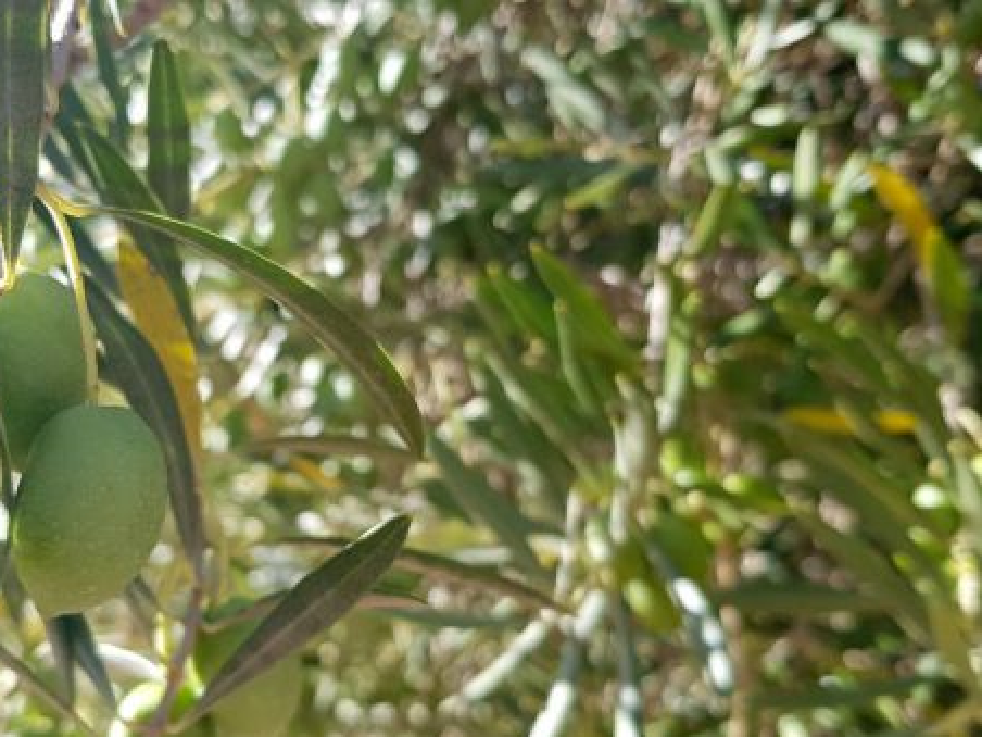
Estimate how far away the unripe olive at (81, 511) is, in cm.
22.4
